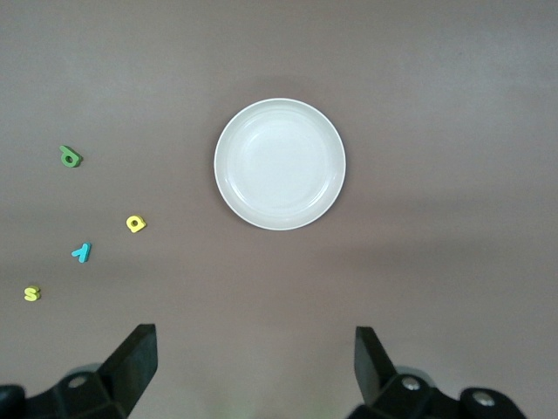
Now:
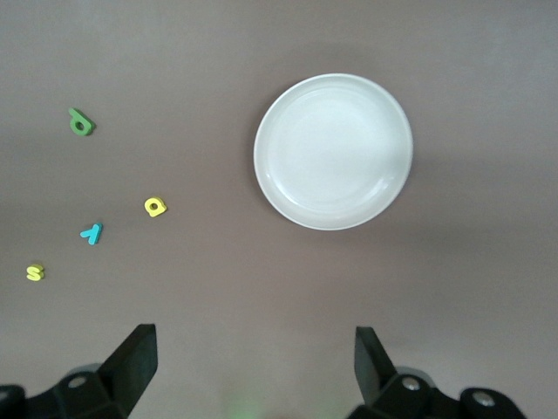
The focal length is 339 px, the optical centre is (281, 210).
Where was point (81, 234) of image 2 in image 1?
[72, 253]
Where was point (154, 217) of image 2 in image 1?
[135, 233]
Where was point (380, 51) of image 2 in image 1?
[310, 79]
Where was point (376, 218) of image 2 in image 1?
[327, 217]
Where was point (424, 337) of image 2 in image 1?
[387, 325]
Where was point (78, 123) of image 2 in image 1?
[67, 157]
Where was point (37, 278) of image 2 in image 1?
[34, 298]
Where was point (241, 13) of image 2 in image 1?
[195, 59]
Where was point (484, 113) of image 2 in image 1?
[403, 121]
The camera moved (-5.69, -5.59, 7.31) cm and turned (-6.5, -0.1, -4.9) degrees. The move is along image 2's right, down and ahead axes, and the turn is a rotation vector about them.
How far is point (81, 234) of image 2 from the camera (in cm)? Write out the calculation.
In image 1: (72, 253)
Lens distortion: small
Without the rotation = (72, 253) rotated by (6.5, 0.1, 4.9) degrees = (73, 197)
Parallax in y = 197 - 234 = -37 px
Pixels from centre = 197 - 210 = -13 px
Depth = (focal length * move down - pixels from centre * move ahead) / parallax = (339 * (-5.59) - (-13) * 7.31) / (-37) = (-1895.01 - (-95.03)) / (-37) = -1799.98 / (-37) = 48.6 cm
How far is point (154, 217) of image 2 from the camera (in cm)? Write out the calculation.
In image 1: (135, 233)
Lens distortion: small
Without the rotation = (135, 233) rotated by (6.5, 0.1, 4.9) degrees = (136, 182)
Parallax in y = 182 - 217 = -35 px
Pixels from centre = 182 - 210 = -28 px
Depth = (focal length * move down - pixels from centre * move ahead) / parallax = (339 * (-5.59) - (-28) * 7.31) / (-35) = (-1895.01 - (-204.68)) / (-35) = -1690.33 / (-35) = 48.3 cm
